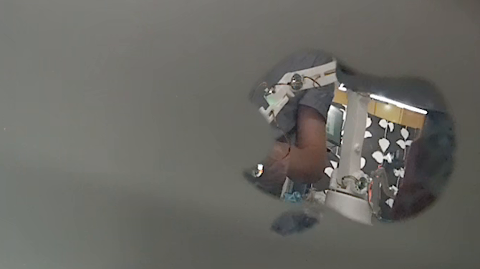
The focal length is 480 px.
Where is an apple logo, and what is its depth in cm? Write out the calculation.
Location: (361, 152)
Opposite edges: (272, 140), (454, 150)
Size in the image = √((454 - 272)² + (150 - 140)²) = 182 px
Physical size ≈ 3.0 cm
Distance from the camera = focal length × physical size / size in the image = 480 × 3.0 / 182 = 7.9 cm
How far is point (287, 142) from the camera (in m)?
0.08
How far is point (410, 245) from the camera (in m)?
0.09
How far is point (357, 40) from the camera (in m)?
0.07
